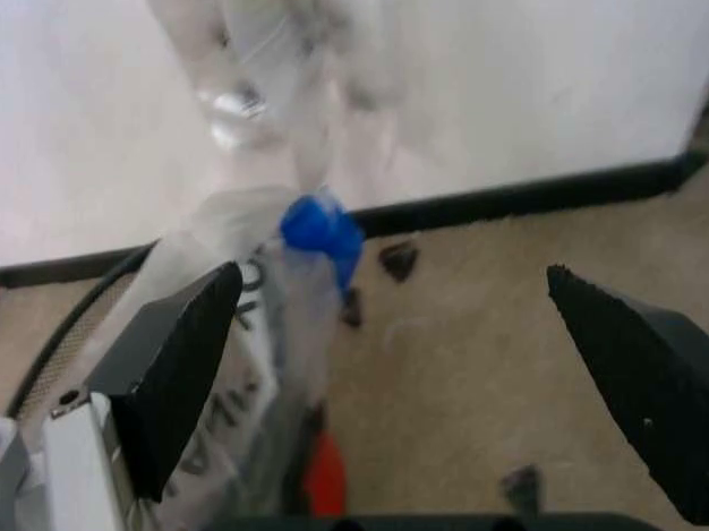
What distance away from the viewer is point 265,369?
24.5 cm

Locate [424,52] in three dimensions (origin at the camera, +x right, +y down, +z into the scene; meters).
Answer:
(0.086, -0.197, 0.453)

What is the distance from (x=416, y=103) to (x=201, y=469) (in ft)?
1.36

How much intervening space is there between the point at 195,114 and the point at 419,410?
1.442ft

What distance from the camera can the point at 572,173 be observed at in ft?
1.80

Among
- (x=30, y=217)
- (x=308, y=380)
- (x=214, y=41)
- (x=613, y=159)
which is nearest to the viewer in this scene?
(x=308, y=380)

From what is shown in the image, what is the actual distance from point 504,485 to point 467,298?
0.20m

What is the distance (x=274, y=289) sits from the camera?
27.9 centimetres

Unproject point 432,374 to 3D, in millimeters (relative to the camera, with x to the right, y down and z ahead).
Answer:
(107, 112, 504)

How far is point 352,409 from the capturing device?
50.4 centimetres

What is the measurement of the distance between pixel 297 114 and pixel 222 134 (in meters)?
0.20

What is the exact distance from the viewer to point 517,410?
0.46 metres

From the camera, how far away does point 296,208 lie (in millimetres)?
315

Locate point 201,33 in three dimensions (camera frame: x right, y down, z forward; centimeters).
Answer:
(-18.6, -21.1, 44.4)

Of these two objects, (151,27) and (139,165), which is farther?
(139,165)

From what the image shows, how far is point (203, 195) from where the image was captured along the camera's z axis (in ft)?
2.02

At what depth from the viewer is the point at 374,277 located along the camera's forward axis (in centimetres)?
60.5

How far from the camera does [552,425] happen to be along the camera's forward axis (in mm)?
436

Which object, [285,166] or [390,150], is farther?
[285,166]

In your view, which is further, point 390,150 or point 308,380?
point 390,150

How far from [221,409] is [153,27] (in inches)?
15.67

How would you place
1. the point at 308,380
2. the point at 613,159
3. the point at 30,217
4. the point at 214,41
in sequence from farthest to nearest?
the point at 30,217
the point at 613,159
the point at 214,41
the point at 308,380

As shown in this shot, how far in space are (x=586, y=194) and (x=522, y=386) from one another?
0.26 metres
